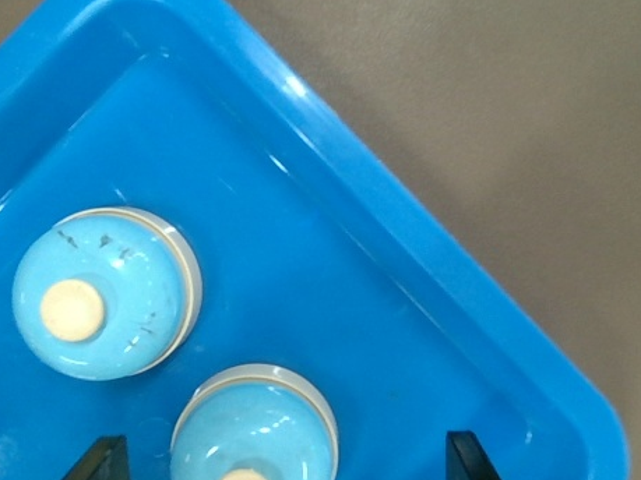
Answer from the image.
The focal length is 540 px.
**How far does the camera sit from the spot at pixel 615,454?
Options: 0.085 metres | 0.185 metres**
0.185 metres

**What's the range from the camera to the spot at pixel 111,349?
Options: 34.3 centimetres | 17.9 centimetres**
17.9 centimetres

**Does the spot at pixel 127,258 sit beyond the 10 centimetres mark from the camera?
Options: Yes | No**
Yes

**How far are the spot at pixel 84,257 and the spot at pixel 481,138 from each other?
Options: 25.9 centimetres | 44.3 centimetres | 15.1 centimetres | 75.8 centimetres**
15.1 centimetres

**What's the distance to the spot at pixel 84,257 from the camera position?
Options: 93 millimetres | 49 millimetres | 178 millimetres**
178 millimetres

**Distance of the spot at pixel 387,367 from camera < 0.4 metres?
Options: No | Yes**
Yes

